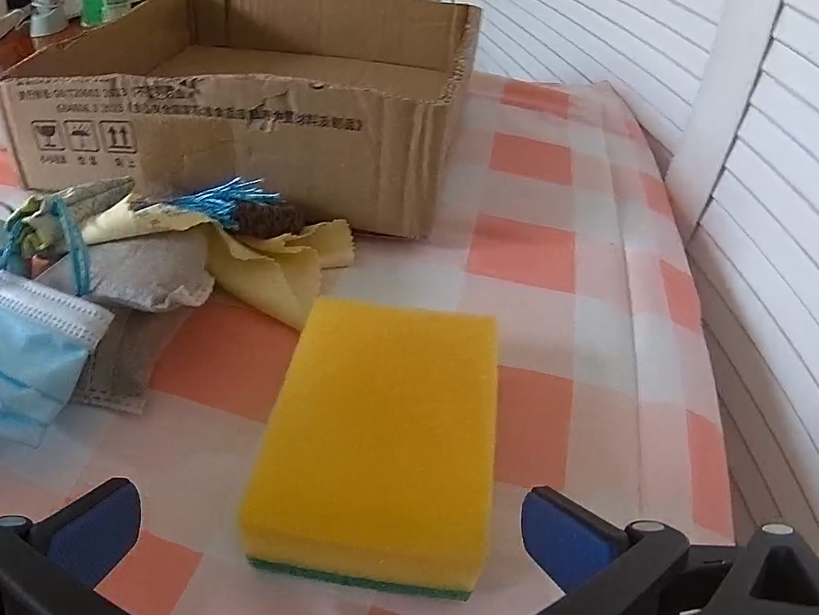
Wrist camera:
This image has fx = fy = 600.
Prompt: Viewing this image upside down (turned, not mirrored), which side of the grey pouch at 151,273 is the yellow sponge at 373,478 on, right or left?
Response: left

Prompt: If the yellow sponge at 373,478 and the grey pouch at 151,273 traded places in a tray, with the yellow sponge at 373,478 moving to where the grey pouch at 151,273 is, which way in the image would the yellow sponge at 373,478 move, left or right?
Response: left

